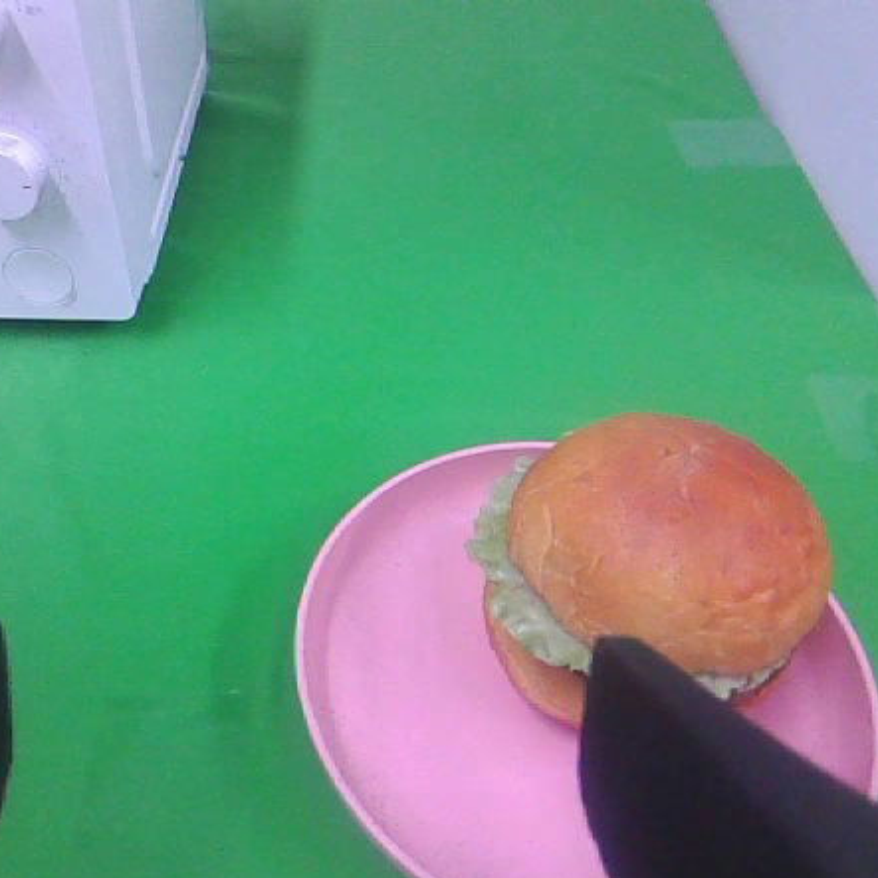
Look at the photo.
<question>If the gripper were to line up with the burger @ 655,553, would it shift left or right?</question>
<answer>right</answer>
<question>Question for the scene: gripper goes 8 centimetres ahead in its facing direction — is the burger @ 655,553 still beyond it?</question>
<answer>Yes</answer>
